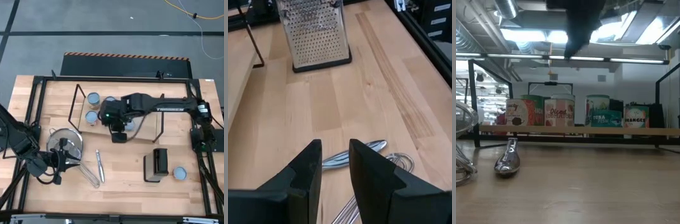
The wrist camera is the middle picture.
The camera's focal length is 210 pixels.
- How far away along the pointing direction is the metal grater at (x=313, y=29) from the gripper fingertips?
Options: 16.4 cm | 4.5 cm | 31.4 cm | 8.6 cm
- 31.4 cm
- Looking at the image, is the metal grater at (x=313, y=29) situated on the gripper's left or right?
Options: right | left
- left
